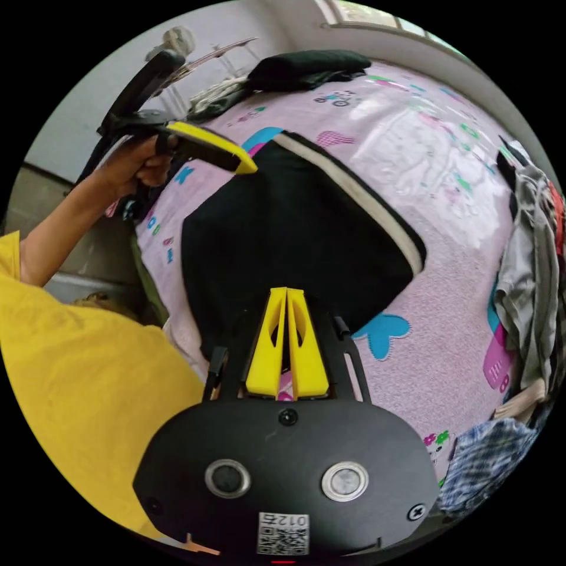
For this image, determine the depth of pixel <155, 195>.
(A) 15.3 inches
(B) 32.0 inches
(C) 66.9 inches
A
does pixel <359, 149> sit further than 4 inches away from the lens
(A) Yes
(B) No
A
Say the depth of pixel <315, 352>.
(A) 5.6 inches
(B) 11.0 inches
(C) 1.5 inches
(D) 2.9 inches
D
